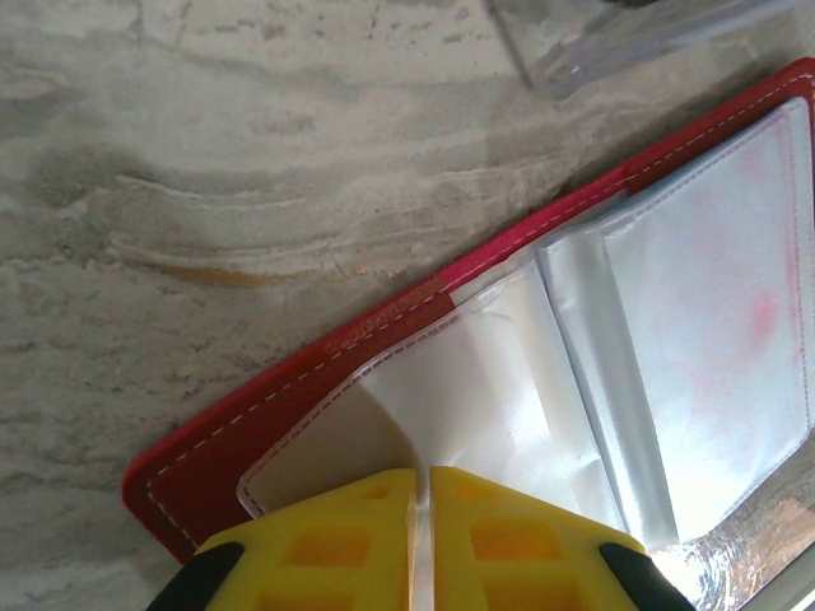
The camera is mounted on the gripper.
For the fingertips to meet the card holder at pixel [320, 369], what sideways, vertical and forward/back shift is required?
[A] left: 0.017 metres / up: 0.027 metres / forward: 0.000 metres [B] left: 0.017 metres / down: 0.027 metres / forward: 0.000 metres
A
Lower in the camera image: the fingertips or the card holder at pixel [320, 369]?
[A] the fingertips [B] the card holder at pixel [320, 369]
A
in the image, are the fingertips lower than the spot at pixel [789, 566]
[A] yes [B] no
B
